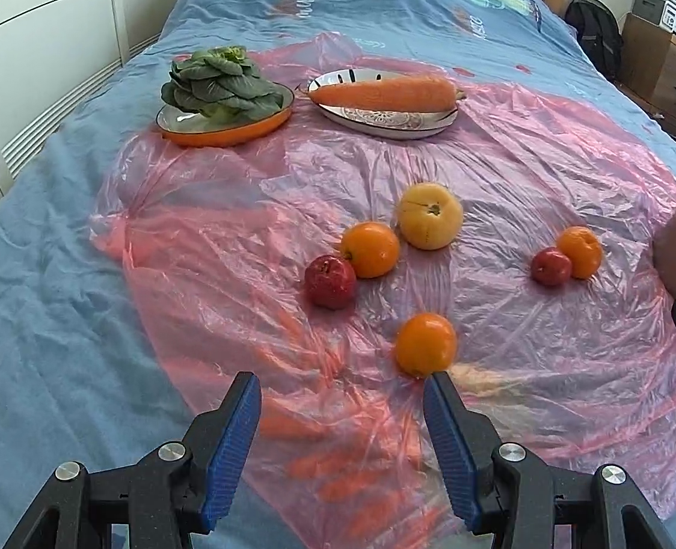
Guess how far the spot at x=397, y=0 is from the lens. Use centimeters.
84.7 centimeters
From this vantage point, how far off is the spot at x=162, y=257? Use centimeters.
24.4 centimeters
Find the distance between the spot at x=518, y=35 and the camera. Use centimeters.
94.2 centimeters
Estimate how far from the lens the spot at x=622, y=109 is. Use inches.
26.5 inches
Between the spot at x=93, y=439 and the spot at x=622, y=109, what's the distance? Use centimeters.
114.4 centimeters
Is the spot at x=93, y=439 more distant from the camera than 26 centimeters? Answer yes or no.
No
